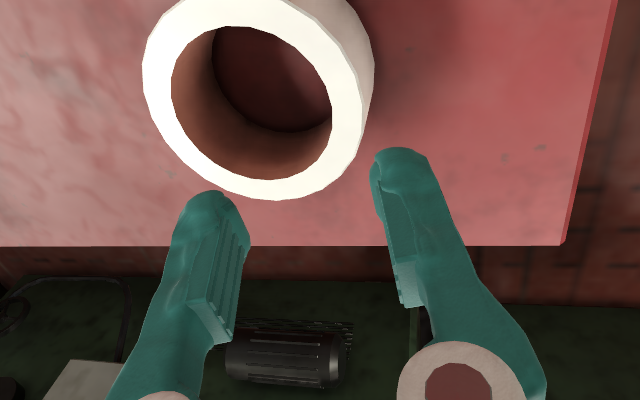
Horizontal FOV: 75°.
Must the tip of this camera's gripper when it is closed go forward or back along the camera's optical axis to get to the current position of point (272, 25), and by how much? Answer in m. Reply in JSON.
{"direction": "forward", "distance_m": 0.040}

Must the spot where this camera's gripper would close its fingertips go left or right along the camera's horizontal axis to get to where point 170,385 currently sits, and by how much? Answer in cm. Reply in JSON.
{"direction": "left", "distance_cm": 2.4}

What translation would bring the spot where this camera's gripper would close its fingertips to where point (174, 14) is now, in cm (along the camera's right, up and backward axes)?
(-5.4, 7.5, -4.4)

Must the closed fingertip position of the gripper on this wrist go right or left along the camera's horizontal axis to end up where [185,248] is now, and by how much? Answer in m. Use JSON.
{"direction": "left", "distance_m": 0.031}

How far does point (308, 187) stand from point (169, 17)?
96 millimetres

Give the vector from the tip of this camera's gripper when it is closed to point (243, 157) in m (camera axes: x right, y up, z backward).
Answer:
(-0.037, 0.024, -0.102)

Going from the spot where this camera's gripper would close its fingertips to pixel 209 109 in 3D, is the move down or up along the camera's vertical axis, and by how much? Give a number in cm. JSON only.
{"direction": "up", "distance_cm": 5.0}

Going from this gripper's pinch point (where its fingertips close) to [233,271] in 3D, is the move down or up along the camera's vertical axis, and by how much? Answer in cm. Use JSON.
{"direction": "down", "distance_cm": 1.8}

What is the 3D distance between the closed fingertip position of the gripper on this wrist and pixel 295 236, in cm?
18.3

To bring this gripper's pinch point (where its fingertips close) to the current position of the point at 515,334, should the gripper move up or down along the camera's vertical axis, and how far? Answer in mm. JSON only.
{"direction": "down", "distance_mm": 21}

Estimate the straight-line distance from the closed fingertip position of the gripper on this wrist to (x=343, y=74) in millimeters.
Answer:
71

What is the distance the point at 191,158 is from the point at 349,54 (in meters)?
0.097

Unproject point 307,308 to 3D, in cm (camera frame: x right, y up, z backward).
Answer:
(-4.4, -38.1, -146.6)

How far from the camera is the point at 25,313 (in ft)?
5.304

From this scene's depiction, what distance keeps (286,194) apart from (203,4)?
0.311 feet

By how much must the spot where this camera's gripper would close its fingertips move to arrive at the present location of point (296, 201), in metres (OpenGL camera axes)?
(-0.012, 0.000, -0.159)

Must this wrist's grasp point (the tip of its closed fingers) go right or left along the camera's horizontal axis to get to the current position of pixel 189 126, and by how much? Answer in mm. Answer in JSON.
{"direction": "left", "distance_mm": 61}

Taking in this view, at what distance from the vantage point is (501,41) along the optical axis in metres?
0.195

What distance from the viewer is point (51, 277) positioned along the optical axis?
5.771 feet

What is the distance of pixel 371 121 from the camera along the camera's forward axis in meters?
0.234
